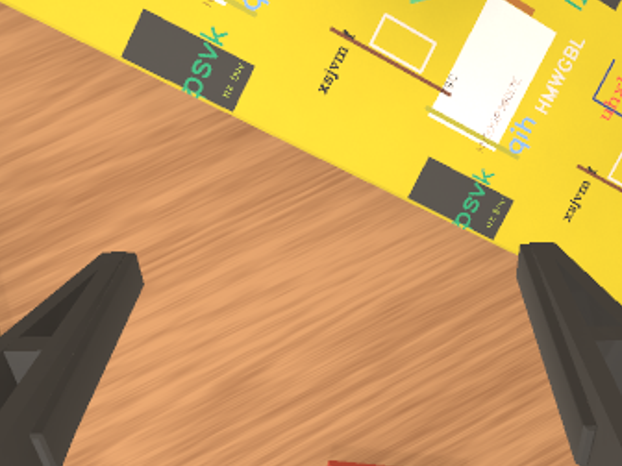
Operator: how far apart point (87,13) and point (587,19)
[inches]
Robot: 5.7 in
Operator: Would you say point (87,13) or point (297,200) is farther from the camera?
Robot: point (297,200)
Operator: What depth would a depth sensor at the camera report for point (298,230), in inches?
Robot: 8.2 in
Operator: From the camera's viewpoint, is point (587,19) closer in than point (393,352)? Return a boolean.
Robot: true
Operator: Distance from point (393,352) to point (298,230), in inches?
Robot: 2.2 in
